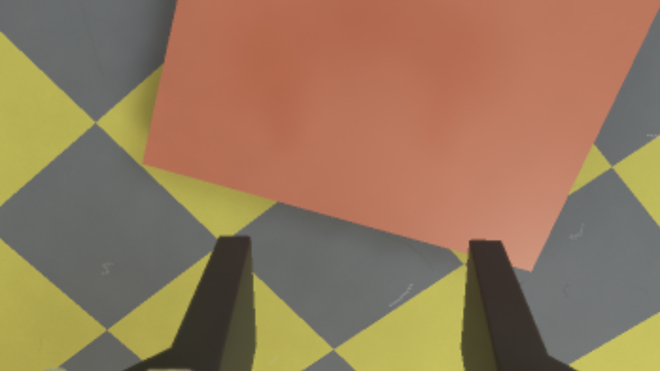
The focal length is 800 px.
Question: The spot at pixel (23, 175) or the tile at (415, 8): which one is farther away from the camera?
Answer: The spot at pixel (23, 175).

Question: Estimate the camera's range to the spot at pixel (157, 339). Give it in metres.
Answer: 0.216 metres.

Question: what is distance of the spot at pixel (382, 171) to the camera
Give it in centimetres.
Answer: 17.8 centimetres.

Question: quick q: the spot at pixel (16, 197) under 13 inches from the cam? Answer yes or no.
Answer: Yes.

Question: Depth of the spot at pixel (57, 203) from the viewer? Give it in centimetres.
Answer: 19.7 centimetres.

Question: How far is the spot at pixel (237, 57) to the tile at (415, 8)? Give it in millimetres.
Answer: 39 millimetres.

